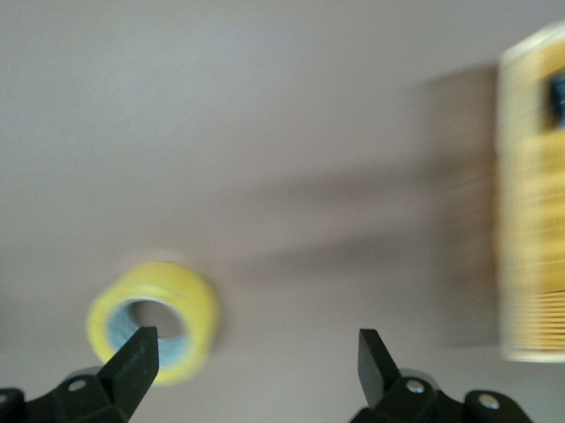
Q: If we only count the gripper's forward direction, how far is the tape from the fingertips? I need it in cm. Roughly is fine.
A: 15
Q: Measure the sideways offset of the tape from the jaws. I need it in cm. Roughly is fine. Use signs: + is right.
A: -10
